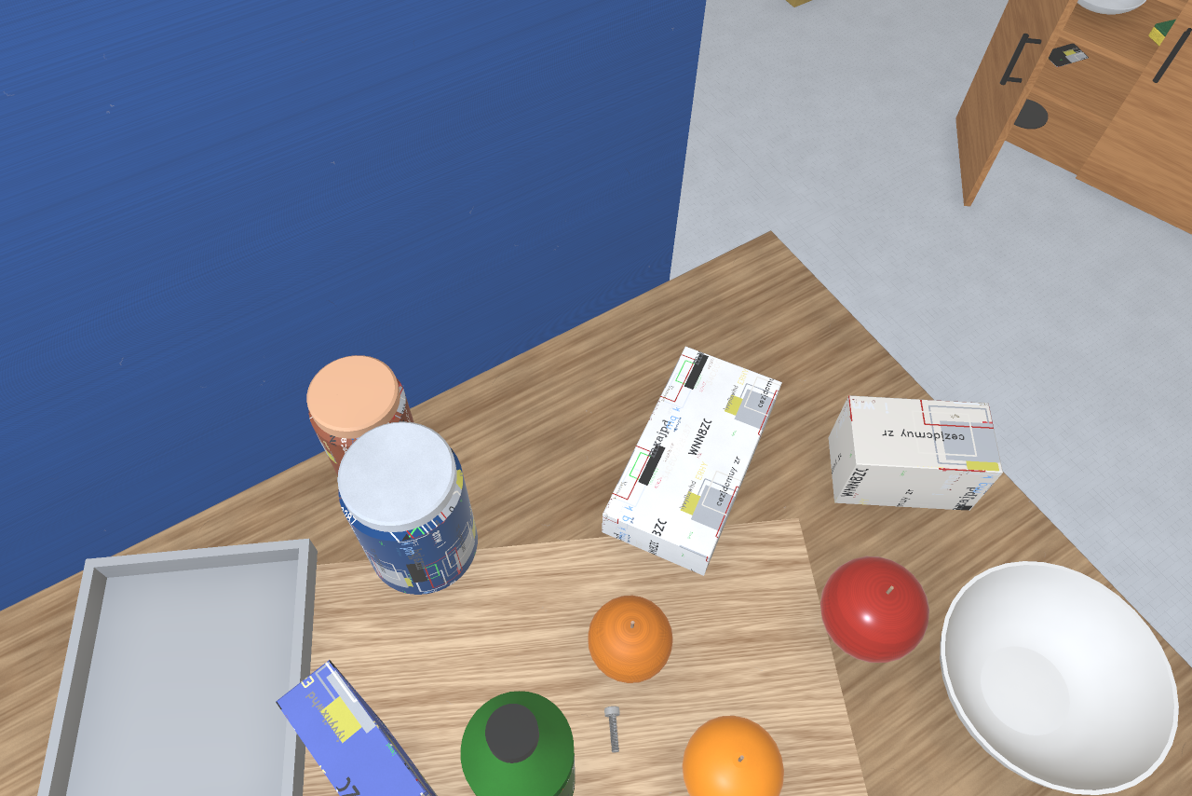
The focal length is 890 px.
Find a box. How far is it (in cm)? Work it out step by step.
Location: (691, 460)
Opposite edges: (641, 437), (742, 479)
Span in the image = sqrt((742 - 641)**2 + (479 - 437)**2) = 109 px
Actual span ~ 9.2 cm
Depth = focal length * actual span / span in the image = 890 * 9.2 / 109 = 75.1 cm
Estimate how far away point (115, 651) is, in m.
0.694
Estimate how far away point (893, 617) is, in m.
0.648
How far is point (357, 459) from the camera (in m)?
0.636
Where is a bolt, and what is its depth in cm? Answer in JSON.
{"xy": [613, 726], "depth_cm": 66.5}
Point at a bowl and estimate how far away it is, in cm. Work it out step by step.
Location: (1058, 679)
Opposite edges: (989, 754), (1126, 604)
Span in the image = sqrt((1126 - 989)**2 + (754 - 604)**2) = 203 px
Actual span ~ 15.5 cm
Depth = focal length * actual span / span in the image = 890 * 15.5 / 203 = 68.0 cm
